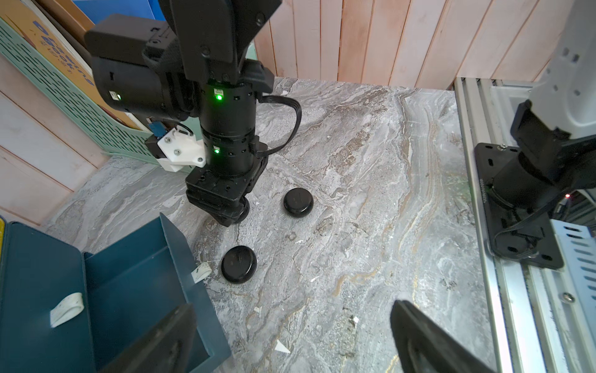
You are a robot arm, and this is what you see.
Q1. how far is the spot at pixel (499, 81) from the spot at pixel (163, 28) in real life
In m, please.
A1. 0.644 meters.

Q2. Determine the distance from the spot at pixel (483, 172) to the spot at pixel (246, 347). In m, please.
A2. 0.420 meters.

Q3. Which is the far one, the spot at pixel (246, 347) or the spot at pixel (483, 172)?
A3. The spot at pixel (483, 172).

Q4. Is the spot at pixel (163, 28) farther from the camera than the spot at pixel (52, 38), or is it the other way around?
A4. The spot at pixel (52, 38).

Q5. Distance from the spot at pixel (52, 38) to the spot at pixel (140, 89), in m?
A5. 0.199 meters.

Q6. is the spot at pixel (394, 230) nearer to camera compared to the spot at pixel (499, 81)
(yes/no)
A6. Yes.

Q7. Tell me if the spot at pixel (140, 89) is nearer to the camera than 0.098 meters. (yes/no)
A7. No.

